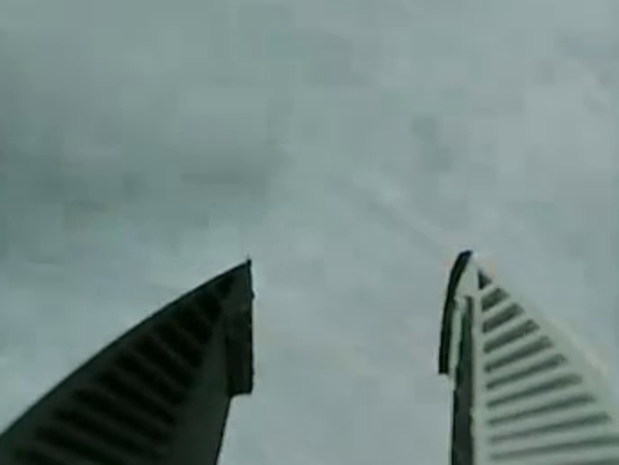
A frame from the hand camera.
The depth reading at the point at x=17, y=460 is 8.8cm.
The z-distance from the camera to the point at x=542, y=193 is 16.0cm.
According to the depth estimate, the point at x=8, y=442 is 9.0cm from the camera.
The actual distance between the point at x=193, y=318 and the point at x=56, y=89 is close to 6.5cm.
